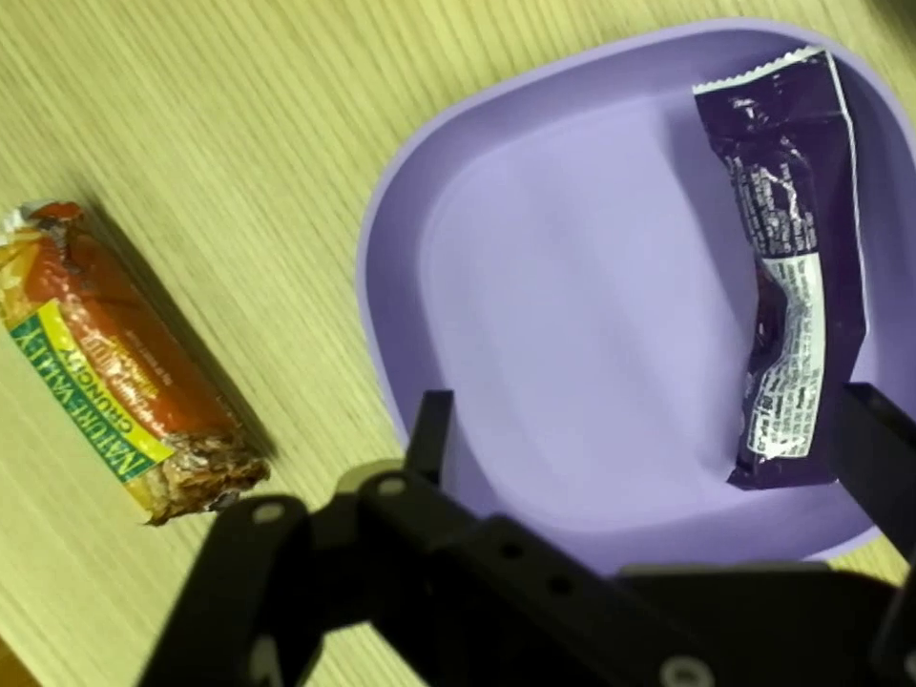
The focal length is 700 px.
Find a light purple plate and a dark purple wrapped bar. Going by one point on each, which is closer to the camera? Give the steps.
Light purple plate: pixel (564, 287), depth ≈ 25.3 cm
Dark purple wrapped bar: pixel (783, 192), depth ≈ 20.7 cm
Comparison: 20.7 < 25.3
Closer: dark purple wrapped bar
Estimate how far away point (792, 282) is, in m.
0.213
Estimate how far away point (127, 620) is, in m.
0.292
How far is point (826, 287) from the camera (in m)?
0.211
